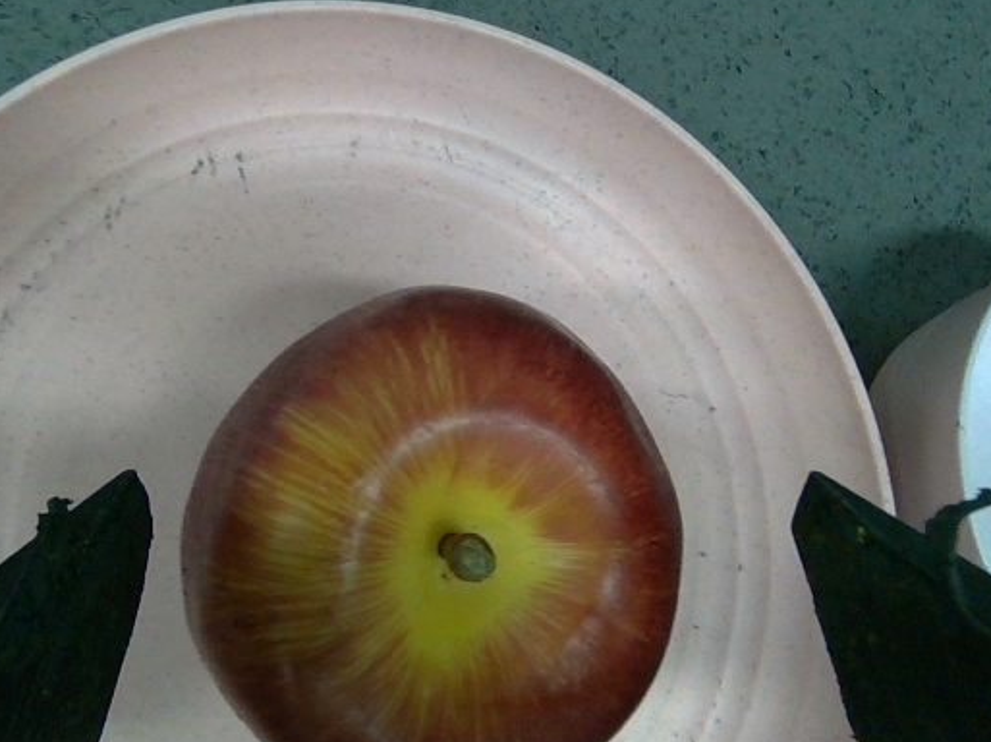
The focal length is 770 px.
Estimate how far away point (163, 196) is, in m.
0.170
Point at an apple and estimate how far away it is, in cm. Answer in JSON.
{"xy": [433, 648], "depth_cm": 10.0}
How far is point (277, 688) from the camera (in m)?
0.097
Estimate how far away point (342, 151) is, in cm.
17.8
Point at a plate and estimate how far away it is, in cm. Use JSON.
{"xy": [354, 172], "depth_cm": 17.9}
